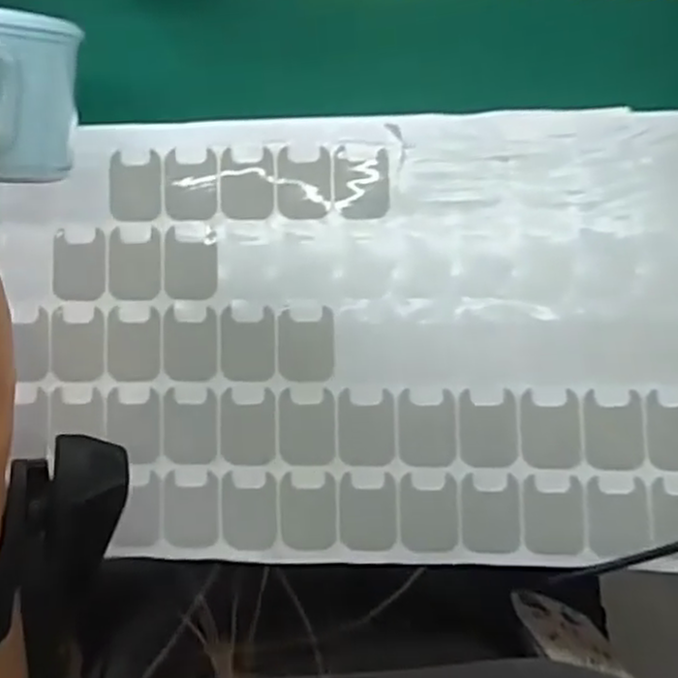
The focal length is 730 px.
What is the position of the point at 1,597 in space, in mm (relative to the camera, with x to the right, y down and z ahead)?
(-121, 91, 266)

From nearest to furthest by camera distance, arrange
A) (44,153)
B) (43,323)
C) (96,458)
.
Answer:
(44,153), (96,458), (43,323)

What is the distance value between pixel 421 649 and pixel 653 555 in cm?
12.6

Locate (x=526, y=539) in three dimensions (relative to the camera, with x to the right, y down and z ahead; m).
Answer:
(0.079, 0.084, 0.358)

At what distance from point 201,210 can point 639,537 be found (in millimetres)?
237

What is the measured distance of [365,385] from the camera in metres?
0.34

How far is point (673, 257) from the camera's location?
1.144 ft

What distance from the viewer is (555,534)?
357mm

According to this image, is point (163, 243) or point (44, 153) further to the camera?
point (163, 243)

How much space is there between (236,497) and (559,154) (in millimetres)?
214

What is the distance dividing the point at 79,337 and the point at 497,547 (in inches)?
8.26

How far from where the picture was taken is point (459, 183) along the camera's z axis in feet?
1.11

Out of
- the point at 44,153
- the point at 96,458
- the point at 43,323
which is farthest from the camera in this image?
the point at 43,323

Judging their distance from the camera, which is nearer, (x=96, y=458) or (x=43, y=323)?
(x=96, y=458)

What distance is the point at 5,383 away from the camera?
0.22 m

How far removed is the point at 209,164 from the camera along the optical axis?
0.33m

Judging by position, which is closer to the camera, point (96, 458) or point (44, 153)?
point (44, 153)

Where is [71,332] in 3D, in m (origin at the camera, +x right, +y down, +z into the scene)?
(-0.126, -0.003, 0.332)

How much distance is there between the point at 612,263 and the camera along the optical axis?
348 mm

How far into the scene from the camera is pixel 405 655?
41.2 cm

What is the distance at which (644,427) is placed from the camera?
35.4 cm

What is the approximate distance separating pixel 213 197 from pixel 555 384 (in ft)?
0.57

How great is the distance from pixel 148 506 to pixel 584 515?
0.19 m
